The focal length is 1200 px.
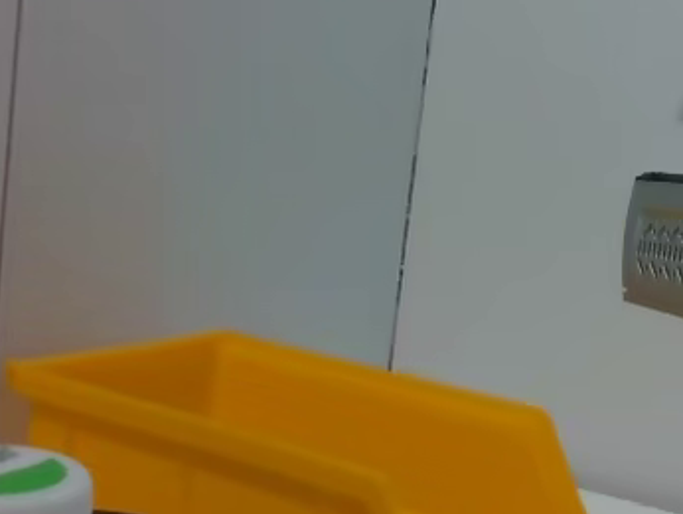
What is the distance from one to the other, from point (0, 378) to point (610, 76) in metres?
0.464

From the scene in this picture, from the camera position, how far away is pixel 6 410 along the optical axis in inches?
21.25

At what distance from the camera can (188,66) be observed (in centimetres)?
61.2

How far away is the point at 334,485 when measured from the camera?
0.414m

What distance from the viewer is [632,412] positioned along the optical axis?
0.823m

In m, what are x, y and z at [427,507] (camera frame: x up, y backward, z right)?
(-0.113, -0.545, 0.039)

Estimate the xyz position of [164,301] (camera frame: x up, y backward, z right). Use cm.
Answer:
(-2.3, -62.7, -9.1)

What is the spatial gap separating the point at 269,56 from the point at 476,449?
0.871ft

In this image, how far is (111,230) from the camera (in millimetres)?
580

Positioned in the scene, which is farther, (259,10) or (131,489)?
(259,10)

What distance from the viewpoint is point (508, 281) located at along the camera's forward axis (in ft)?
2.796

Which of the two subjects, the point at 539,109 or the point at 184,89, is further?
the point at 539,109

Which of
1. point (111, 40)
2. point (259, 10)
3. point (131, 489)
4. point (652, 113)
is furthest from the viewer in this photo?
point (652, 113)

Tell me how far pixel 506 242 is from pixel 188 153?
0.992 feet

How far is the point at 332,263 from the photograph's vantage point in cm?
78.7

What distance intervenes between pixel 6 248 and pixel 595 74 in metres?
0.446

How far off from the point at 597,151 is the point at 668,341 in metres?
0.137

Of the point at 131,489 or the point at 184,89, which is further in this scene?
the point at 184,89

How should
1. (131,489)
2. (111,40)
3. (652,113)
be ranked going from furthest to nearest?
(652,113)
(111,40)
(131,489)

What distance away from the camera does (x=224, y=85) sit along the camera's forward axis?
2.103 ft

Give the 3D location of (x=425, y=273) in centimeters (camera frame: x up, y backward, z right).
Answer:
(-1.2, -87.8, 6.1)

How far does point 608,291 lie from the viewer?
0.821 meters

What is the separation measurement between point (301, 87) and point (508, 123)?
0.629 feet
